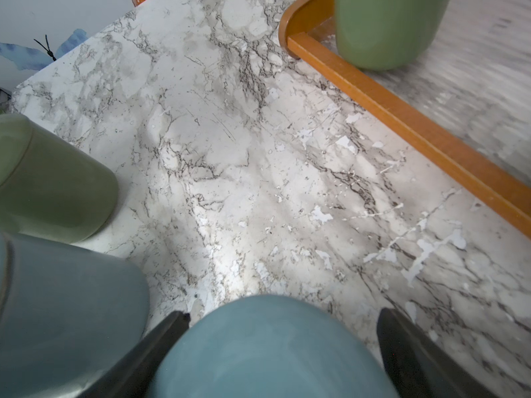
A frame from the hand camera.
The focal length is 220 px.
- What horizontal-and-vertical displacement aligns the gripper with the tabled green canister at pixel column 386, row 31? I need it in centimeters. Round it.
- 6 centimeters right / 11 centimeters up
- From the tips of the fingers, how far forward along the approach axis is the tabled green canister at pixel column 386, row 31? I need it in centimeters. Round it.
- 11 centimeters
